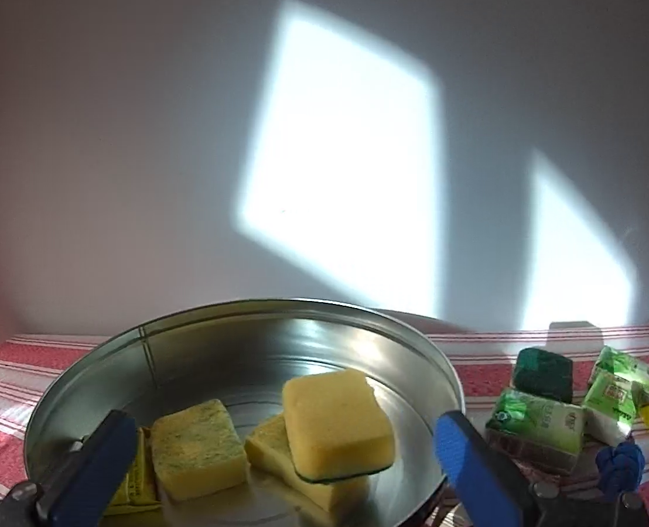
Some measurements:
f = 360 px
What's the depth to point [2, 474]? No need to be exact. Say it as you would aloud.
Answer:
sixteen centimetres
how far behind point [286, 466], depth-wise, is point [38, 140]? No need to be exact. Say it as you would aloud.
Answer:
eighteen centimetres
is point [23, 418] more distant from the lens than point [126, 215]
Return a boolean.
Answer:
false
So how far is point [389, 128] from point [126, 215]? No need to be exact. Say it as you would aloud.
Answer:
thirty-one centimetres
What is the distance between the camera and point [389, 128]? No need to be exact. Say it as you would aloud.
Answer:
thirty-four centimetres
Estimate how far from the lens point [376, 427] is. No need to be exact. Say it as you would aloud.
Answer:
sixteen centimetres
